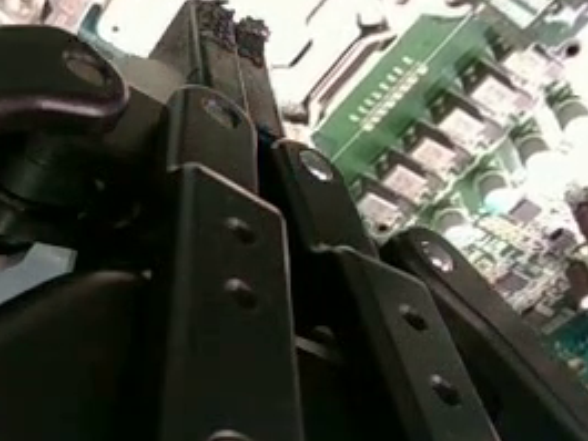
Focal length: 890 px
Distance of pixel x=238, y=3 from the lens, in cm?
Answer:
approximately 19.6 cm
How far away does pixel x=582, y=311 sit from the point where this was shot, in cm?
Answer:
approximately 27.9 cm
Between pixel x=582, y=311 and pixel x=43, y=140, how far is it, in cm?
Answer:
approximately 21.0 cm
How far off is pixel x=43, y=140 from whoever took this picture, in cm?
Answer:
approximately 10.8 cm
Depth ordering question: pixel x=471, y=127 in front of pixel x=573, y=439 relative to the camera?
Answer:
no
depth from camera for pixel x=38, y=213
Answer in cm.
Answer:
approximately 11.3 cm
